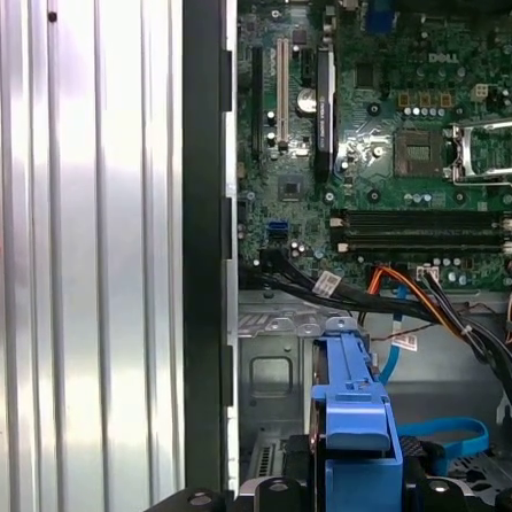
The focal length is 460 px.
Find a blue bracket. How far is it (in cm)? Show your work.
Pixel: (363, 475)
Edges: (326, 446), (397, 439)
Span in the image = sqrt((397 - 326)**2 + (446 - 439)**2) = 71 px
Real span ~ 2.0 cm
Distance = focal length * real span / span in the image = 460 * 2.0 / 71 = 13.0 cm
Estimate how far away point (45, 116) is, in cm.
39.5
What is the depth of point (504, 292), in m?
0.405
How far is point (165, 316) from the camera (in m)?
0.401
